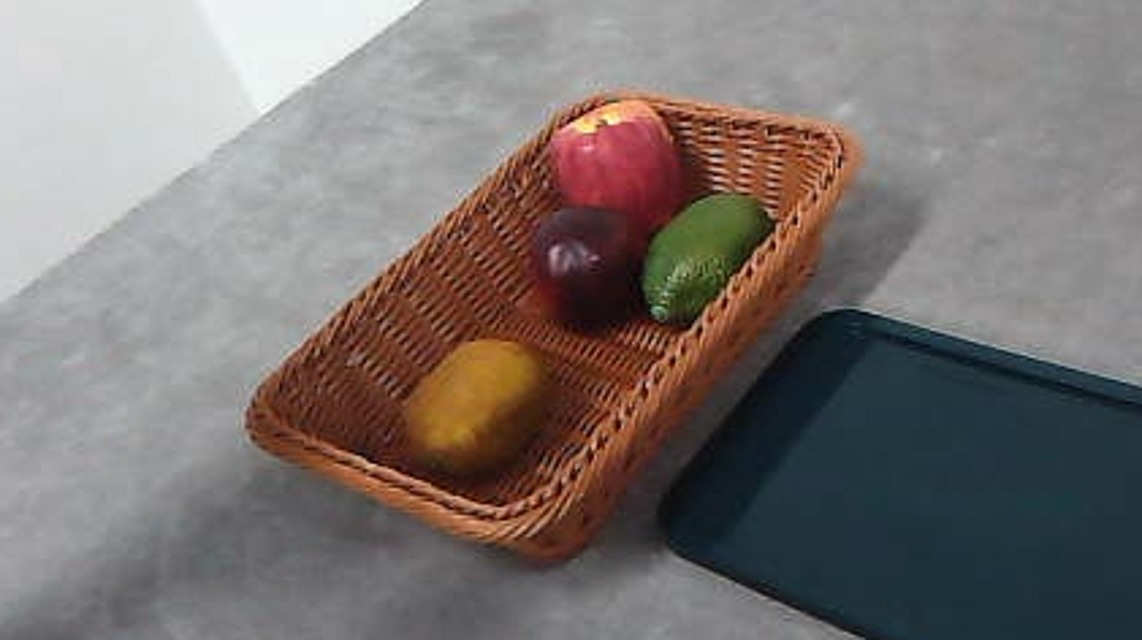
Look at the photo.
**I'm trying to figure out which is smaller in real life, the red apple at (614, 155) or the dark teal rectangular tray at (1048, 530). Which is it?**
red apple

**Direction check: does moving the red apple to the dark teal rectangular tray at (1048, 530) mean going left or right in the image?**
right

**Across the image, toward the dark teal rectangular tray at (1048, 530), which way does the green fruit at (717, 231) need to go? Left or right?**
right

